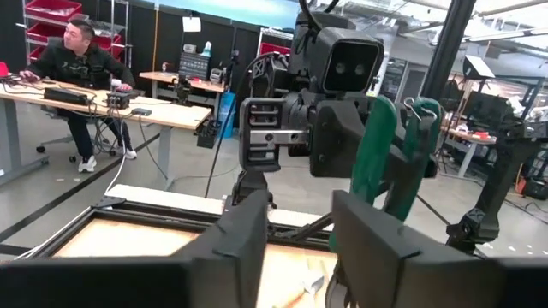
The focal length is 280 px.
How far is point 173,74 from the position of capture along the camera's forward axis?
4672 millimetres

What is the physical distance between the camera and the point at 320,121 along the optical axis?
201 mm

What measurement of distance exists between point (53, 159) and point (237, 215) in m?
3.443

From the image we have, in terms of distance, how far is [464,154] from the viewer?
17.120 feet

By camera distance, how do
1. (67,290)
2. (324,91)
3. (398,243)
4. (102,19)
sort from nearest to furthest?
(67,290), (398,243), (324,91), (102,19)

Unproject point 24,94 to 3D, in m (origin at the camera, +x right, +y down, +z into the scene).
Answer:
(-1.688, -0.416, 1.838)

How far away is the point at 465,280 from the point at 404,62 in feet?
18.378

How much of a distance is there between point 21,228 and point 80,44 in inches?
56.71

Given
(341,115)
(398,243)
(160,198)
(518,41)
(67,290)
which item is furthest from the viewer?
(518,41)

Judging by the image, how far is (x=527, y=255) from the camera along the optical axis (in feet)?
9.088

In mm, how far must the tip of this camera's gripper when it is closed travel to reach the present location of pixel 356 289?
37

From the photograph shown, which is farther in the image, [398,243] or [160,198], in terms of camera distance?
[160,198]

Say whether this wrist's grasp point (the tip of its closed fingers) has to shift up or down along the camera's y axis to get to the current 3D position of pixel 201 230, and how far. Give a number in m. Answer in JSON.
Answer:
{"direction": "down", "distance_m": 0.168}

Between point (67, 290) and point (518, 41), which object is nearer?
point (67, 290)

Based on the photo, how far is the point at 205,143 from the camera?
2247 millimetres

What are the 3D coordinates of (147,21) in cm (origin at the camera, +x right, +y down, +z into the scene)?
(-208.3, -218.6, 445.4)

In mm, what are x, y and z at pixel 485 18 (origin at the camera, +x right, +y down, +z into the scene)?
(3480, -2296, 4551)

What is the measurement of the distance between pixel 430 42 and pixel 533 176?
2901mm

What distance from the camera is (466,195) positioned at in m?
4.138

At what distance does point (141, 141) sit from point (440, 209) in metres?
3.845

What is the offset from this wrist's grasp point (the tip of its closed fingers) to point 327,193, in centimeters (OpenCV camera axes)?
(59.3, 41.8, 315.6)

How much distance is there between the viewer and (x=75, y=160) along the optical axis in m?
2.784

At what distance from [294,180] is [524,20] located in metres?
4.516

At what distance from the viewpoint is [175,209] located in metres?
0.747

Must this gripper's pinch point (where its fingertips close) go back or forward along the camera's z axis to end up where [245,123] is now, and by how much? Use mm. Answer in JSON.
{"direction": "forward", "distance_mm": 94}

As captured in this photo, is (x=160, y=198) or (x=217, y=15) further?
(x=217, y=15)

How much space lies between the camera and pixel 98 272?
1.39 inches
